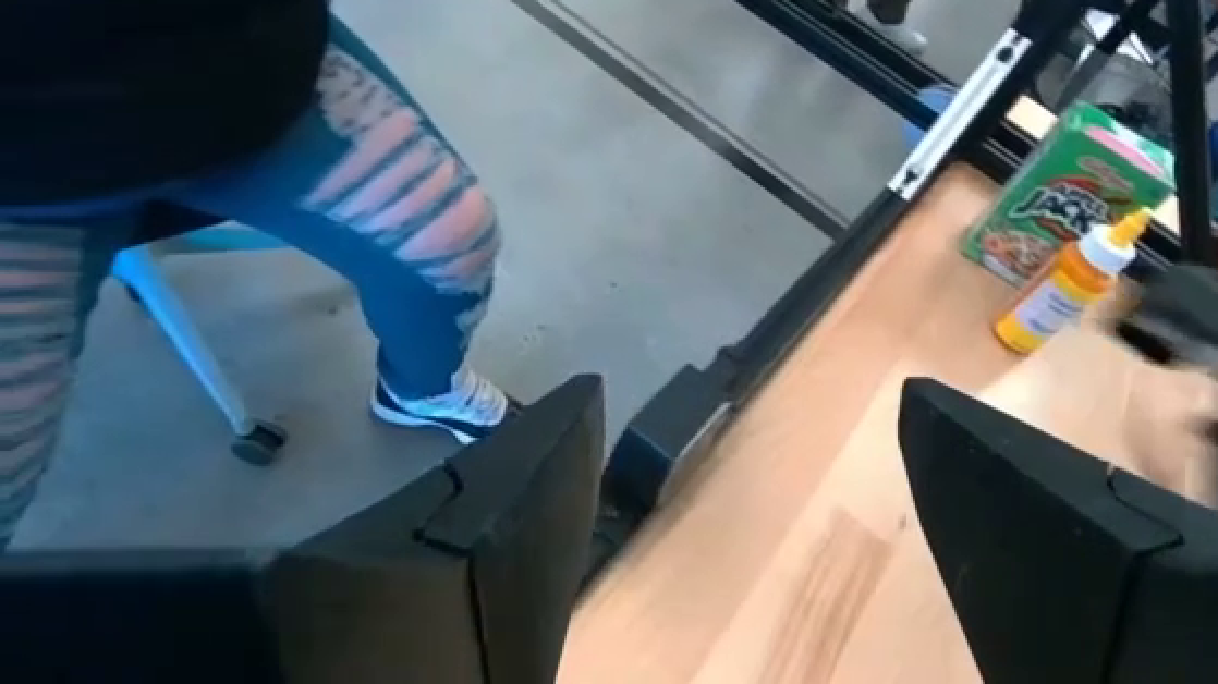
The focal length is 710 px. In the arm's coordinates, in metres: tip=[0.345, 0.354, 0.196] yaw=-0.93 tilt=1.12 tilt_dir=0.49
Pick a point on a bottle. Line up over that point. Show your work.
Bottle: pixel (1077, 277)
Spot straight below the gripper: below the picture
Error right in the picture ≈ 0.271 m
Error up in the picture ≈ 0.230 m
Picture right, in the arm's axes = (cos(yaw), sin(yaw)) = (cos(-0.93), sin(-0.93)) = (0.598, -0.802)
Picture up, in the arm's axes = (-sin(yaw), cos(yaw)) = (0.802, 0.598)
Move = error right × picture right + error up × picture up = 0.271 × (0.598, -0.802) + 0.230 × (0.802, 0.598) = (0.347, -0.080) m
Target = tip + move = (0.345, 0.354) + (0.347, -0.080) = (0.692, 0.274) m
Distance to move = √(0.347² + (-0.080)²) = 0.356 m
Already lined up (within 0.02 m)? 0.356 ≥ 0.02, so no
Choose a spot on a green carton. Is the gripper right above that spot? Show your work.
Green carton: pixel (1097, 171)
Spot straight below the gripper: below the picture
Error right in the picture ≈ 0.285 m
Error up in the picture ≈ 0.293 m
Picture right, in the arm's axes = (cos(yaw), sin(yaw)) = (cos(-0.93), sin(-0.93)) = (0.598, -0.802)
Picture up, in the arm's axes = (-sin(yaw), cos(yaw)) = (0.802, 0.598)
Move = error right × picture right + error up × picture up = 0.285 × (0.598, -0.802) + 0.293 × (0.802, 0.598) = (0.405, -0.053) m
Target = tip + move = (0.345, 0.354) + (0.405, -0.053) = (0.750, 0.301) m
Distance to move = √(0.405² + (-0.053)²) = 0.408 m
Lined up (within 0.02 m)? 0.408 ≥ 0.02, so no
